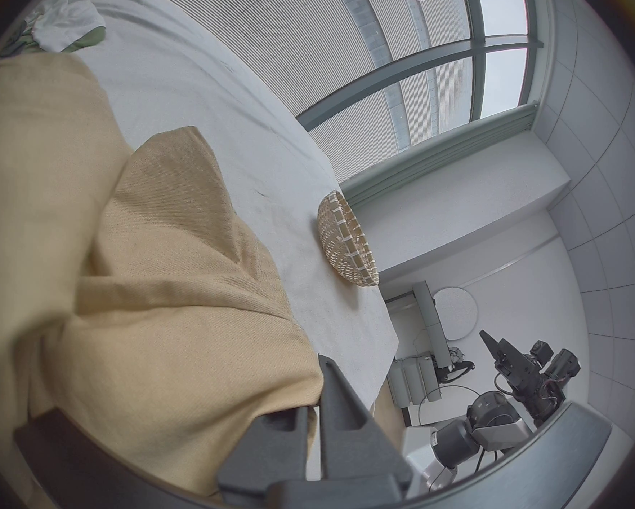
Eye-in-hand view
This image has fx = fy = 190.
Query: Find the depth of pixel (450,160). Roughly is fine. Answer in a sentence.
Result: In camera coordinates, pixel (450,160) has a depth of 160 centimeters.
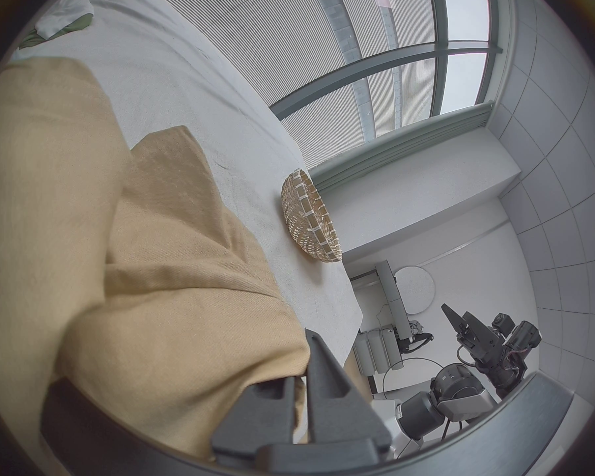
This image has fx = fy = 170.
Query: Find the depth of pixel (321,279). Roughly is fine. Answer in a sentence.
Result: In camera coordinates, pixel (321,279) has a depth of 48 centimeters.
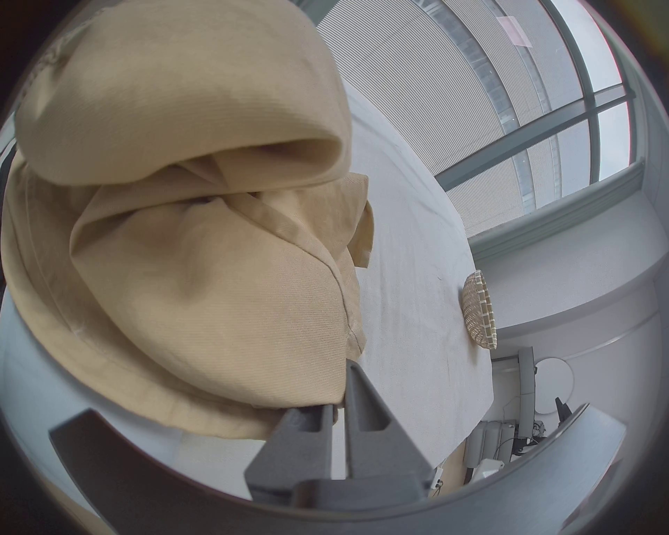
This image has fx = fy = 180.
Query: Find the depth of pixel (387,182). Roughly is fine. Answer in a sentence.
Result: In camera coordinates, pixel (387,182) has a depth of 39 centimeters.
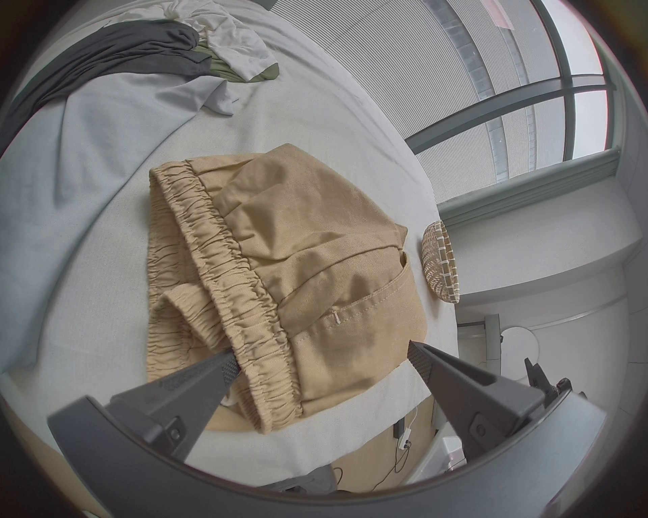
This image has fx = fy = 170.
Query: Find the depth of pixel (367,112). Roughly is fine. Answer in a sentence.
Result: In camera coordinates, pixel (367,112) has a depth of 55 centimeters.
